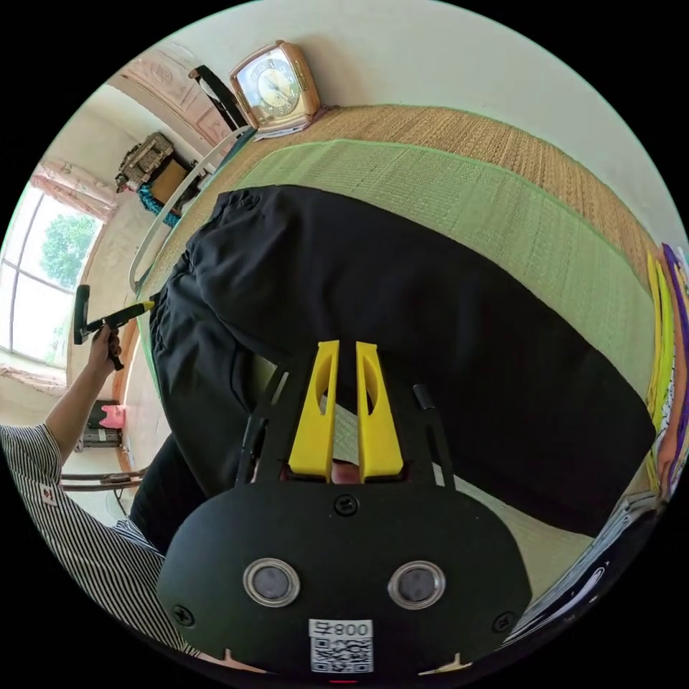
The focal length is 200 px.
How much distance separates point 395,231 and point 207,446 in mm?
458

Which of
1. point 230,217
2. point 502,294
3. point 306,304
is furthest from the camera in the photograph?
point 230,217

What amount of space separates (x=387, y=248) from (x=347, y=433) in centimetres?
24.0

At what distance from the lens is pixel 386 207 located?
267 mm

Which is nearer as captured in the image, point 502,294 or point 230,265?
point 502,294

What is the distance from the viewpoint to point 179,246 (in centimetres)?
52.8

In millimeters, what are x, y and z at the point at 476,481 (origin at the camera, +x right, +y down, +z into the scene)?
(148, 152, 176)

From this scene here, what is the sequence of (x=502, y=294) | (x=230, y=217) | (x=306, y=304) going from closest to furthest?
1. (x=502, y=294)
2. (x=306, y=304)
3. (x=230, y=217)

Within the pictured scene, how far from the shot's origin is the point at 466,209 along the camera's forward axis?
0.223 metres

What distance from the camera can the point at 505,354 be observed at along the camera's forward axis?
18.6 centimetres

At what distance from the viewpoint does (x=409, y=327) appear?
222 mm

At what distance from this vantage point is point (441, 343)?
0.212 m

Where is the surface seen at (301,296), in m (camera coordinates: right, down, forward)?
(-0.065, -0.074, 0.268)

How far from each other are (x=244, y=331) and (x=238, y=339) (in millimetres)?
20

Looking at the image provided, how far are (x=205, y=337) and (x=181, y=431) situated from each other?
200 mm

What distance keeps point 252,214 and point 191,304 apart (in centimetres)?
23.3

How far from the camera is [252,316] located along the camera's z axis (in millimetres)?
280

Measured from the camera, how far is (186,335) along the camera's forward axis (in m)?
0.339

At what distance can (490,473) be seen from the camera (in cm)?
17.2

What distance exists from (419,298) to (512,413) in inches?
6.77

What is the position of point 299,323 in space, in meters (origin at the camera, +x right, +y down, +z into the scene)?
(-0.066, -0.037, 0.265)

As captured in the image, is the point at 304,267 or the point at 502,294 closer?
the point at 502,294
